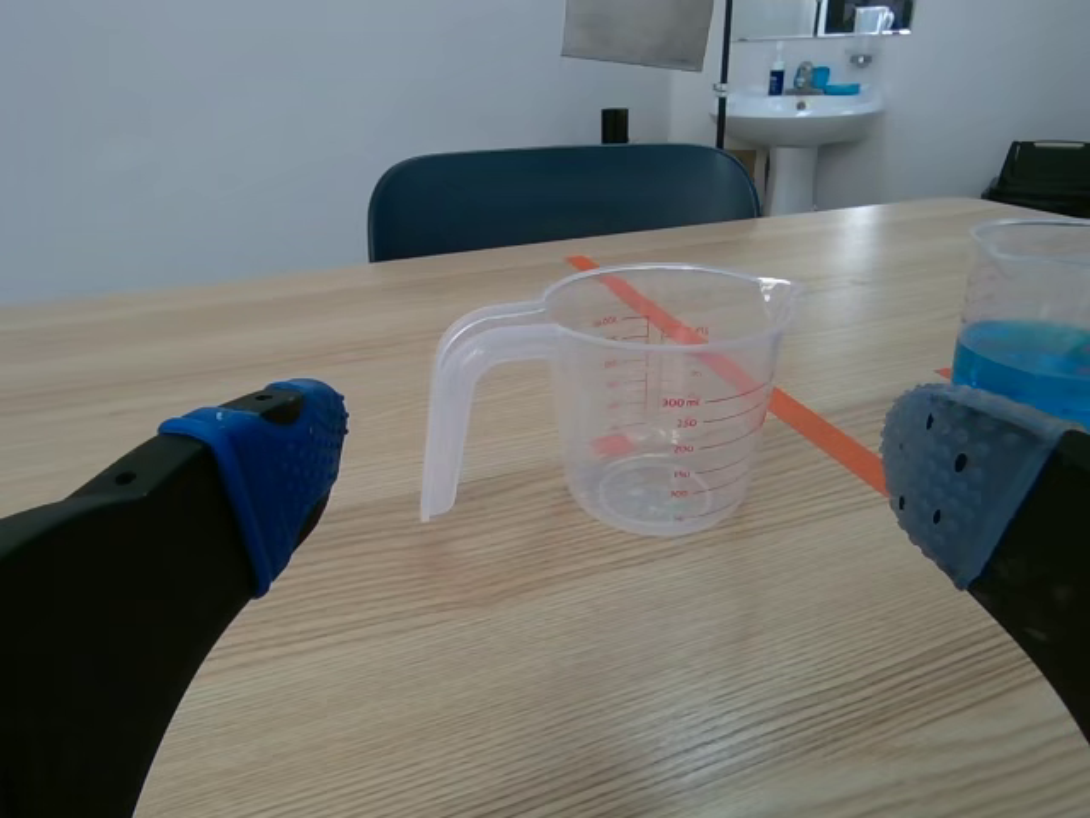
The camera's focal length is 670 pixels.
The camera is 0.174 m above the table.
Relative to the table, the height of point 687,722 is 0.000 m.
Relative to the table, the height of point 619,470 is 0.035 m.
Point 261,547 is 0.115 m above the table.
